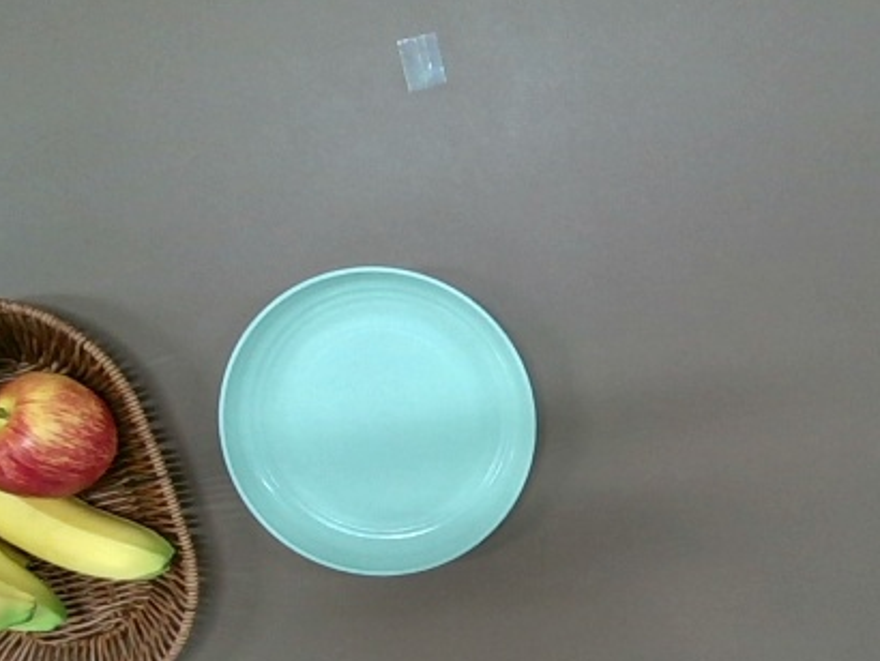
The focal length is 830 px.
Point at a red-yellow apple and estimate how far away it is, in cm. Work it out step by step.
Position in the image: (41, 441)
Endpoints: (42, 372), (42, 496)
Size in the image = 496 - 372 = 124 px
Actual size ~ 7.3 cm
Depth = focal length * actual size / size in the image = 830 * 7.3 / 124 = 48.9 cm
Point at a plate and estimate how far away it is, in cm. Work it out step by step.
Position in the image: (374, 393)
Endpoints: (220, 420), (535, 420)
Size in the image = 535 - 220 = 315 px
Actual size ~ 19.8 cm
Depth = focal length * actual size / size in the image = 830 * 19.8 / 315 = 52.2 cm
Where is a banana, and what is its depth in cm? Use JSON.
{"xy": [69, 533], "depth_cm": 50.7}
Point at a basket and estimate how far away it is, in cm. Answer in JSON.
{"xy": [123, 636], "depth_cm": 55.9}
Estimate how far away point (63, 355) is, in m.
0.512
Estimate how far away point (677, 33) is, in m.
0.498
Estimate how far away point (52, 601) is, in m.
0.518
